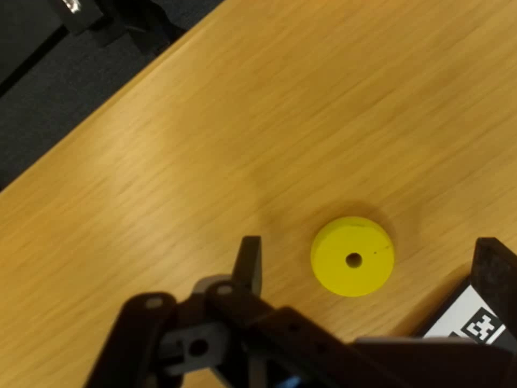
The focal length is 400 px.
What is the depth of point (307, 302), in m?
0.188
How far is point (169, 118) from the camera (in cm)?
16.1
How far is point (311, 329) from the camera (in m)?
0.091
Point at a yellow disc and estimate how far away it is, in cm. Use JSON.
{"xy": [335, 271], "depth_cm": 17.4}
